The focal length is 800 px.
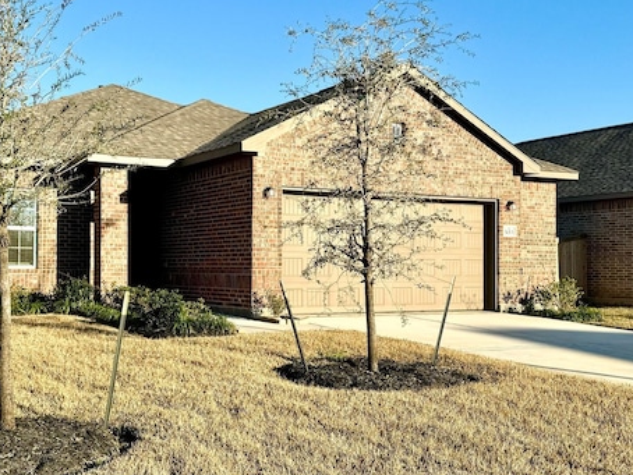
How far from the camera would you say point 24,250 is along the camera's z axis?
15888 mm

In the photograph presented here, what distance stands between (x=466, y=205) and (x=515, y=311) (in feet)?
8.63

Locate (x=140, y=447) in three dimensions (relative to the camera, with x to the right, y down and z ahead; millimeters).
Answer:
(-1315, 1571, 5847)

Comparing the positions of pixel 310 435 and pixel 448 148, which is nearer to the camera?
pixel 310 435

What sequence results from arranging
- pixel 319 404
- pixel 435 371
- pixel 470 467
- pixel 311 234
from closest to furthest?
pixel 470 467 → pixel 319 404 → pixel 435 371 → pixel 311 234

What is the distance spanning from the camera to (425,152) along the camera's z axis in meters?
9.66

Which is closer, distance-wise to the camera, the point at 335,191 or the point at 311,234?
the point at 335,191

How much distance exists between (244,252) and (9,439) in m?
9.15

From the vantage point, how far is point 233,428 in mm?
6467

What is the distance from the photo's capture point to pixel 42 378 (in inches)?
332

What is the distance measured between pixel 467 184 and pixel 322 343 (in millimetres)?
7418

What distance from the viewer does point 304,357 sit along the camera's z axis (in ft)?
32.1

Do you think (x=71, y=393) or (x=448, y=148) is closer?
(x=71, y=393)

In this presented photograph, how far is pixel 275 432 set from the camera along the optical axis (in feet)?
21.0

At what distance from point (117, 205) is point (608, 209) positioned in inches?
526

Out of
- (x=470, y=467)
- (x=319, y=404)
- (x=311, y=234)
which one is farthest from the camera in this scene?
(x=311, y=234)

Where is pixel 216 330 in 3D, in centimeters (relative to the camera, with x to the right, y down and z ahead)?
(-152, 143, 1206)

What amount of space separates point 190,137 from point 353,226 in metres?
9.22

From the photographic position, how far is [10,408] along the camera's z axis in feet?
19.8

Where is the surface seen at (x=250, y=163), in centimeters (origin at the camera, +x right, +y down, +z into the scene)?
(-124, -138, 1479)

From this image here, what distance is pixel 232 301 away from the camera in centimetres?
1517

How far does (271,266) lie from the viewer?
14815 mm

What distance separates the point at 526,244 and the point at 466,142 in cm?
291
